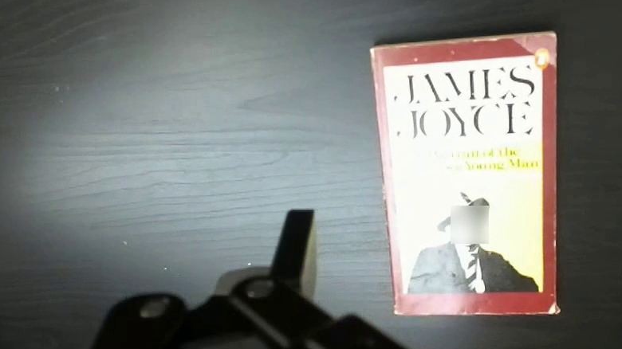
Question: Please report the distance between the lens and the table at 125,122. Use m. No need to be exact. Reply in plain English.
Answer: Maybe 0.41 m.

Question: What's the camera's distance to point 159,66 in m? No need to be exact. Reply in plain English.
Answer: Roughly 0.39 m from the viewpoint.

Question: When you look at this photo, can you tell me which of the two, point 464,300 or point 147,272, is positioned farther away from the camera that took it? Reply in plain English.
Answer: Point 147,272 sits farther back.

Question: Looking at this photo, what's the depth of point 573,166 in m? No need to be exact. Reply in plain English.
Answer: It's 0.35 m away.

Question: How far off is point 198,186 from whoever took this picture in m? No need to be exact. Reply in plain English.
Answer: Roughly 0.41 m.

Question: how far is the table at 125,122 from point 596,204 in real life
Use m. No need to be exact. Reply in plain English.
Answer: roughly 0.31 m

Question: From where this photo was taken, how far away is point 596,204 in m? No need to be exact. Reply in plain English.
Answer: It's about 0.36 m away.

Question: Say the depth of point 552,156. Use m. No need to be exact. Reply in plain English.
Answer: Roughly 0.34 m from the viewpoint.

